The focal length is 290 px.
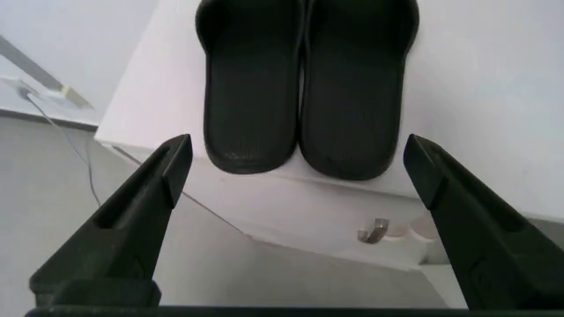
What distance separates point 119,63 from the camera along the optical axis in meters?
0.41

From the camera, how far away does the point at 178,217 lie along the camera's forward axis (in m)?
0.93

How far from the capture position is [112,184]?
3.041 feet

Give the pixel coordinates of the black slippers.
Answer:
(300, 84)

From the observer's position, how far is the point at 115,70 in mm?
426

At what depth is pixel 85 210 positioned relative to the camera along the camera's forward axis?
966 mm

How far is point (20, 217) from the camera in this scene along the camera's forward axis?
980 mm
